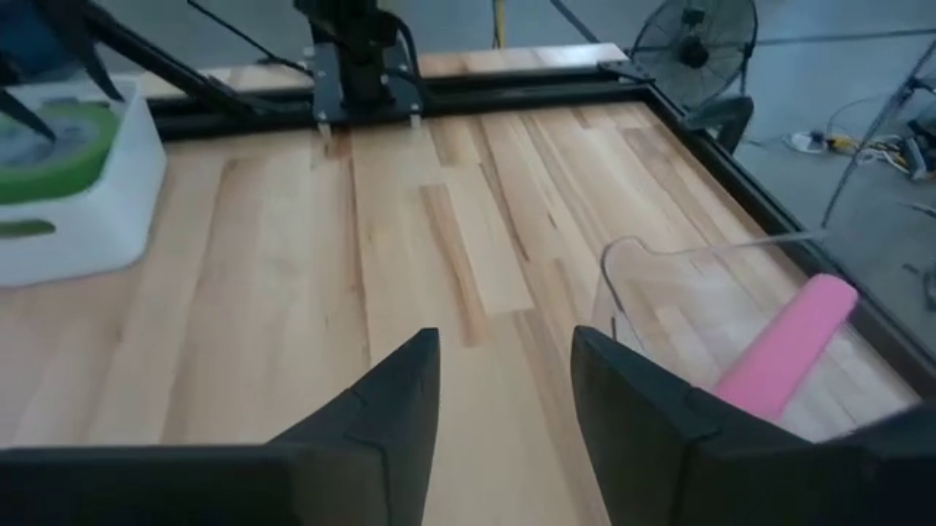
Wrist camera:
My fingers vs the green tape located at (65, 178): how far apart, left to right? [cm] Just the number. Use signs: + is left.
33
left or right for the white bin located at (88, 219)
left
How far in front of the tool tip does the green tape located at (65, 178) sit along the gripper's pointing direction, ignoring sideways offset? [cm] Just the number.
28
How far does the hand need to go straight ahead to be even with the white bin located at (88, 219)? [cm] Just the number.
25
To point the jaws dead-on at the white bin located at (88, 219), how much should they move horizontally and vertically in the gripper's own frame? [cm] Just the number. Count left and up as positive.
[30, -4]
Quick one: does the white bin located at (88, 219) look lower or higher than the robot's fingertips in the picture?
higher
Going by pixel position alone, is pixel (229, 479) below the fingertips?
yes
